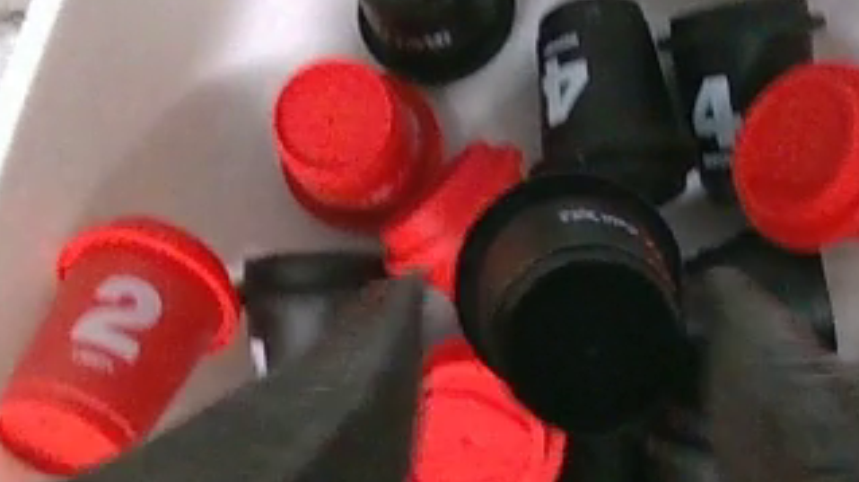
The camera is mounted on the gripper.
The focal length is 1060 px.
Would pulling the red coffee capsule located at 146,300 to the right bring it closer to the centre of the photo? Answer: yes
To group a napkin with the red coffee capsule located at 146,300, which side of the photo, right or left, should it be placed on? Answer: left
